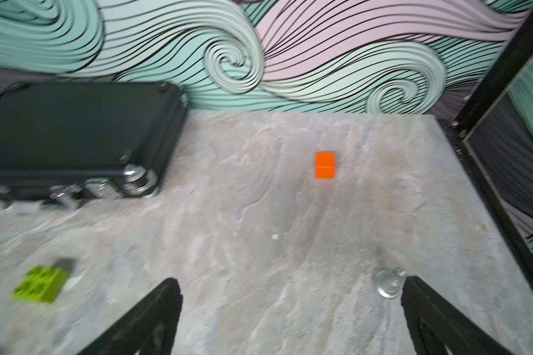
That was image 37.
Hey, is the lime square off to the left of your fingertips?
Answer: Yes.
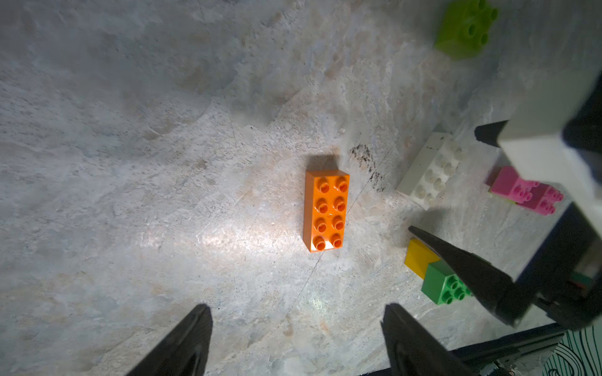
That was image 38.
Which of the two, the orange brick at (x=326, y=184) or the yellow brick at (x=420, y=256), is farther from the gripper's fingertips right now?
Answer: The yellow brick.
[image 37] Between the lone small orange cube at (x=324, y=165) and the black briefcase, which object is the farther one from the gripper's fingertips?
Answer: The black briefcase.
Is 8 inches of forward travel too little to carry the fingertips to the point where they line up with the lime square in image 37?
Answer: No.
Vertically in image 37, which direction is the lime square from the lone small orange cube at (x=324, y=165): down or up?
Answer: Down.
